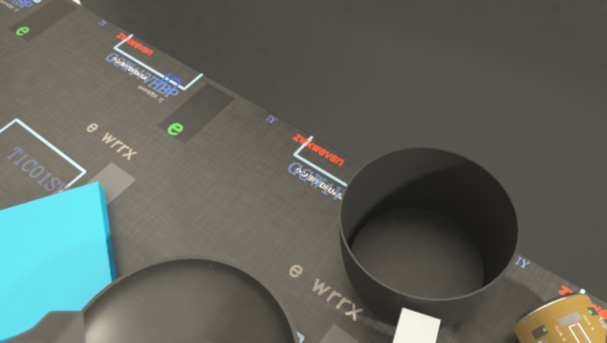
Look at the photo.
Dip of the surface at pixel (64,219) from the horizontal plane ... 0 deg
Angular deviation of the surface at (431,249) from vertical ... 90 deg
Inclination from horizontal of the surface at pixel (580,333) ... 6 deg
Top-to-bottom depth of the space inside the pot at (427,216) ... 4.0 in
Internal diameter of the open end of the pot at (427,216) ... 6.3 in
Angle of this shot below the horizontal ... 54 deg
